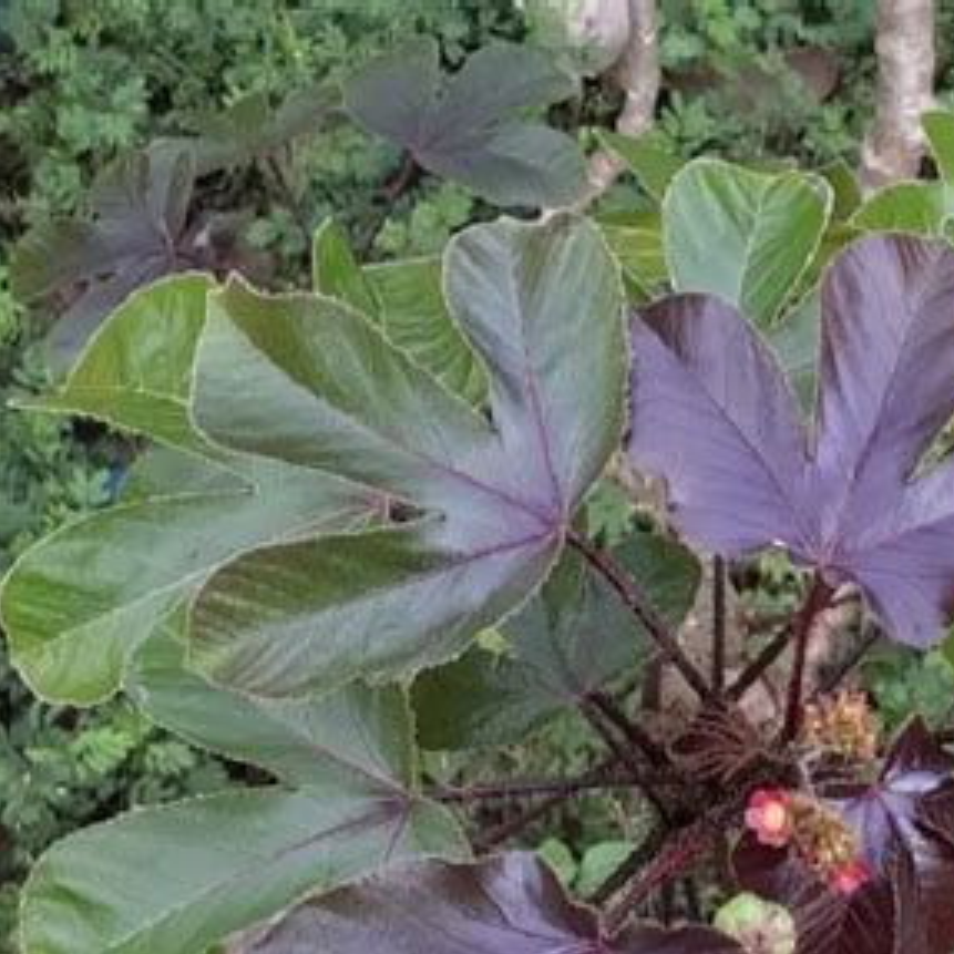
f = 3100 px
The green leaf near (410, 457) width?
8.1 cm

